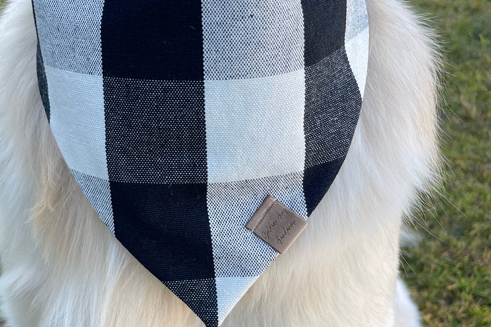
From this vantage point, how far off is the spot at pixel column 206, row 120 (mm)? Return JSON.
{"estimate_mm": 410}
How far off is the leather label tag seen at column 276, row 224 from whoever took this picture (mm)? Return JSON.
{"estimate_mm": 419}
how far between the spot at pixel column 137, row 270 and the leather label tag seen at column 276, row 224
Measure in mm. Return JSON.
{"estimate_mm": 72}
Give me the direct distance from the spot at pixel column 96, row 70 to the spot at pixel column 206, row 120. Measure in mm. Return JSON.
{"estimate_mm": 54}
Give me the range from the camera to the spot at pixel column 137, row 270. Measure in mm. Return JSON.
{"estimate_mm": 446}
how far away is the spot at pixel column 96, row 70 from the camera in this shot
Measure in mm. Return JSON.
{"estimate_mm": 413}
